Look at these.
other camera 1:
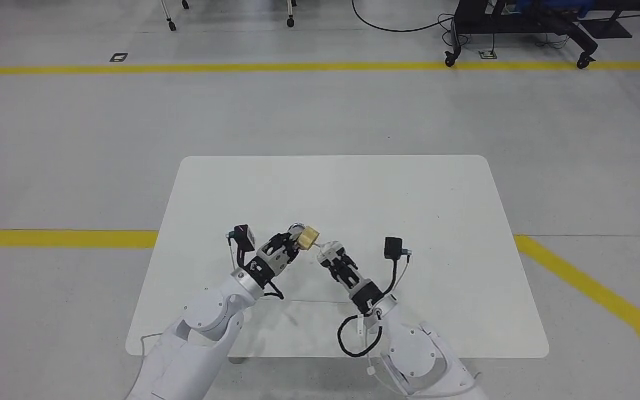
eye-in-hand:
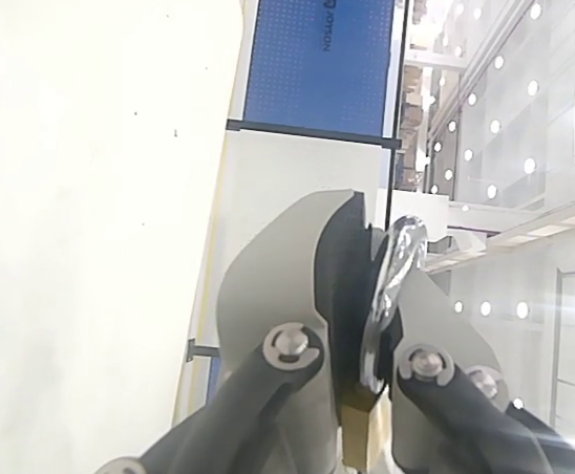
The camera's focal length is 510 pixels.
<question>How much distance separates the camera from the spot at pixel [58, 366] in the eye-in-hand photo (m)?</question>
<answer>Approx. 0.37 meters.</answer>
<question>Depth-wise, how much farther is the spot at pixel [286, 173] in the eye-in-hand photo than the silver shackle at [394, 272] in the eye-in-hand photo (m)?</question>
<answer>Approx. 2.27 meters.</answer>
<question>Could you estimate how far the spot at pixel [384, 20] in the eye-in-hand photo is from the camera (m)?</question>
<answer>Approx. 2.37 meters.</answer>
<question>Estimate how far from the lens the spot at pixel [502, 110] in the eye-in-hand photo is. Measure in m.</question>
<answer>Approx. 6.47 meters.</answer>
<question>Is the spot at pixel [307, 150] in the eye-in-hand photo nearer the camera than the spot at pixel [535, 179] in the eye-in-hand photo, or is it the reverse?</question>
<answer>The spot at pixel [307, 150] in the eye-in-hand photo.</answer>
